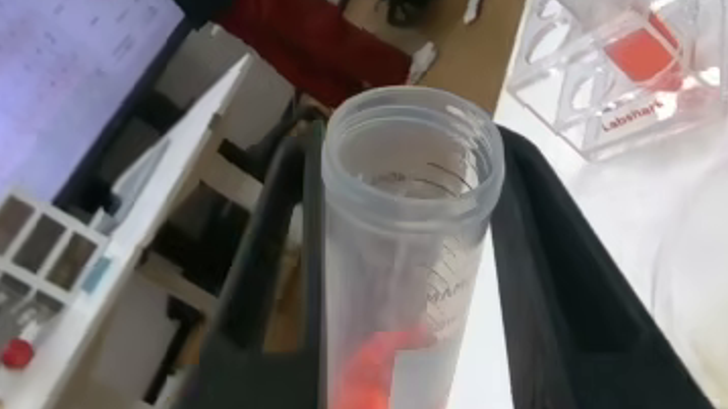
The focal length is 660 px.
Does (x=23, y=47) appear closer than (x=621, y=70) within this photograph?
No

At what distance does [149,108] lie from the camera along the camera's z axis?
3129 mm

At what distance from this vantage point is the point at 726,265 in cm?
27.4

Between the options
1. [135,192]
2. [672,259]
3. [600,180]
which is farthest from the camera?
[135,192]

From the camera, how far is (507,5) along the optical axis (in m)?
2.391

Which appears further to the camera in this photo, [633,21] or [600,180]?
[600,180]

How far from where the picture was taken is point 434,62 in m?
2.651

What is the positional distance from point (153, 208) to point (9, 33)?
5.816ft

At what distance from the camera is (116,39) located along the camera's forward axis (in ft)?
9.798

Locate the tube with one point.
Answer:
(399,289)

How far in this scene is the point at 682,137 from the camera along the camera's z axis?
33.3 centimetres

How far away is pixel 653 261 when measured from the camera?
1.000 ft

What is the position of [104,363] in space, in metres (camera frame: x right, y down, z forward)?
(-1.195, 0.729, 3.027)

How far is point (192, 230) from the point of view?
3167mm

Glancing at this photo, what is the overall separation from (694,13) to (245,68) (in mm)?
1428

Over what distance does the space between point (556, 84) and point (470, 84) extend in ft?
6.066

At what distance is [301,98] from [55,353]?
2.671 metres

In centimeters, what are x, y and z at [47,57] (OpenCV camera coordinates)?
(-137.6, -63.7, 279.4)
